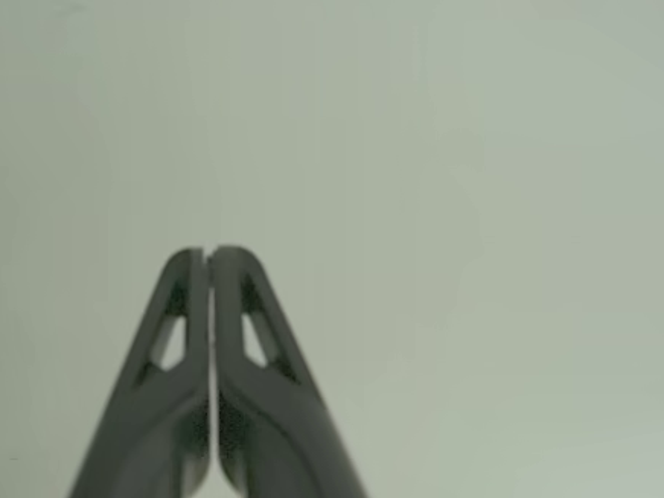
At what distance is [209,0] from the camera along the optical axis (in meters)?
0.596

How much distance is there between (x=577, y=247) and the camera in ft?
2.570

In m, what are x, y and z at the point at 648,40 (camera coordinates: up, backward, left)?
(0.177, -0.669, -0.263)

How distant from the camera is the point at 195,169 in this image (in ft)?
2.231

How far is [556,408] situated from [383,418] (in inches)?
7.68

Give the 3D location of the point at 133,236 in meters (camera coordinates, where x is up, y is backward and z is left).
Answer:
(0.011, -0.710, 0.194)

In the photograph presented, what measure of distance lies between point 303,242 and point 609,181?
0.290m

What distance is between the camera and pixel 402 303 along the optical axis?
798 mm

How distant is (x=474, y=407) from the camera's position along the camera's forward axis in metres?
0.892

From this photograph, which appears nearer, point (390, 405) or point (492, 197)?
point (492, 197)

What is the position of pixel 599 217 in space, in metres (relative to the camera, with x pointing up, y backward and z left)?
(0.032, -0.765, -0.252)

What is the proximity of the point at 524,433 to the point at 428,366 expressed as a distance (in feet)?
0.534

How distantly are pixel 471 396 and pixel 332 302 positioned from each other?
0.211 metres

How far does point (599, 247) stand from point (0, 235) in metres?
0.591

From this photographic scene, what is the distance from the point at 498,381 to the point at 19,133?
577 millimetres

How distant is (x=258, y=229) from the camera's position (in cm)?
72.4

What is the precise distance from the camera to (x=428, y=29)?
2.093ft

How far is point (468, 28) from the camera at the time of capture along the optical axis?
2.110 ft

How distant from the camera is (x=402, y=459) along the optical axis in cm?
92.6
